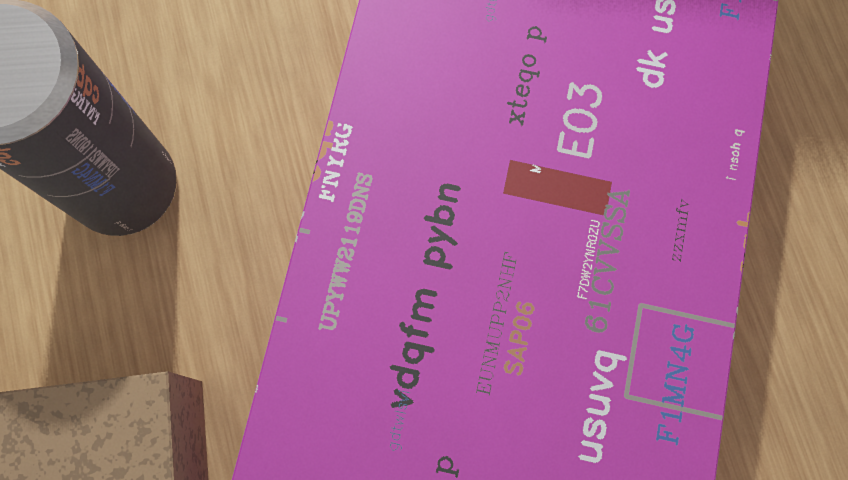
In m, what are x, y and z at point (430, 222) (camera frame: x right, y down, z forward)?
(0.003, -0.007, 0.347)

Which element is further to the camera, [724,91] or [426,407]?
[724,91]

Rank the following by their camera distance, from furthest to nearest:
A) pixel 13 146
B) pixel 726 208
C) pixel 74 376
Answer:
pixel 74 376 → pixel 726 208 → pixel 13 146

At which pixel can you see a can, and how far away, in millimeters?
(75, 129), 290 millimeters

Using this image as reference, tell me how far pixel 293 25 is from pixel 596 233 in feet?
0.635

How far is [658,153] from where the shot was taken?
1.168ft

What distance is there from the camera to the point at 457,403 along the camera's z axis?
329 millimetres

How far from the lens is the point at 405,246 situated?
0.344 meters

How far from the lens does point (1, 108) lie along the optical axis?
27.2 cm

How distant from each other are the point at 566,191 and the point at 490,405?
0.095m

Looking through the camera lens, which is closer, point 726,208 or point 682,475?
point 682,475

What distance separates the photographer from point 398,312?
33.7cm

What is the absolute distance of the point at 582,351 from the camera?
335 mm

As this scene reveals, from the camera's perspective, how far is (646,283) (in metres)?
0.343

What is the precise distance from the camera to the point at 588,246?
0.346 meters

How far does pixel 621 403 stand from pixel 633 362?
0.057 feet

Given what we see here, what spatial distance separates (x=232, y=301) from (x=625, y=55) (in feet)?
0.698

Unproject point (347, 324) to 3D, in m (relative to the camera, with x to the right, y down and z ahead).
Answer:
(-0.031, 0.034, 0.336)
